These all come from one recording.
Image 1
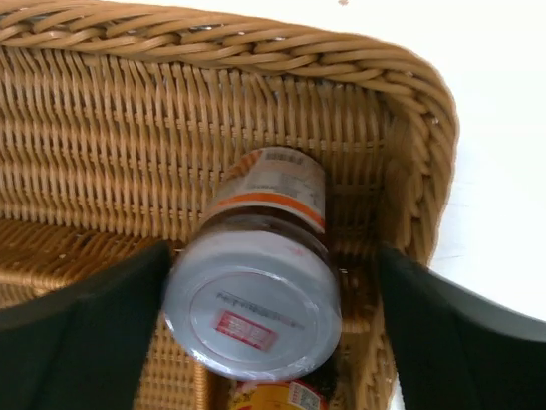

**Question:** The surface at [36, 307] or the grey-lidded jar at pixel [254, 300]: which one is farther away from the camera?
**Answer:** The grey-lidded jar at pixel [254, 300] is further away.

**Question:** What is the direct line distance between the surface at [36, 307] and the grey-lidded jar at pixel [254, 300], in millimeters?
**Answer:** Roughly 63mm in a straight line.

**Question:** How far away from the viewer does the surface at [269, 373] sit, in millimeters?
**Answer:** The camera is 141mm from the surface at [269, 373].

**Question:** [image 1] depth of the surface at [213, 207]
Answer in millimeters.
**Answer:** It's about 144mm away.

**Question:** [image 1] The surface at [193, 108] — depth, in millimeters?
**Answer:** About 203mm.

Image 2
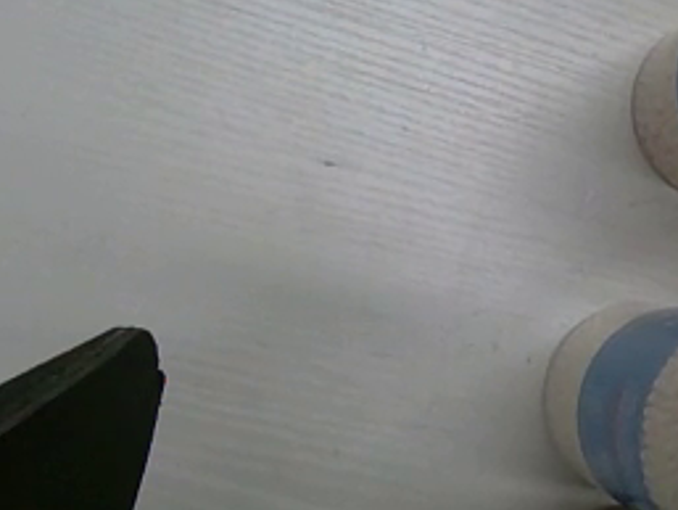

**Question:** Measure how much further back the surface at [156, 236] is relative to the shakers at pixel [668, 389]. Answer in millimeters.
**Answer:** Something like 92mm.

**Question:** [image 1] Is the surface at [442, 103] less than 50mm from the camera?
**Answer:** No.

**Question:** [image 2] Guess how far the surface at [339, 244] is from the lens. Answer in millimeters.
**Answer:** I'd estimate 315mm.

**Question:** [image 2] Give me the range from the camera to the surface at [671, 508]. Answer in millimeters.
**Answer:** The surface at [671, 508] sits about 218mm away.

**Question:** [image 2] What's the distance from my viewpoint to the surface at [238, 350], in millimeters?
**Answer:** That's 312mm.

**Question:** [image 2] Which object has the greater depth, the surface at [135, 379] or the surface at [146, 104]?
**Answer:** The surface at [146, 104] is farther.

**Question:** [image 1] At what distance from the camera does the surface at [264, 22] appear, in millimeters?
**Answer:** Maybe 135mm.

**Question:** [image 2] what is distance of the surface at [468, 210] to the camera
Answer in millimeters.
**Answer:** Depth: 318mm.

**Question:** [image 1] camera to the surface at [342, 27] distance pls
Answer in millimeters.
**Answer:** About 184mm from the camera.

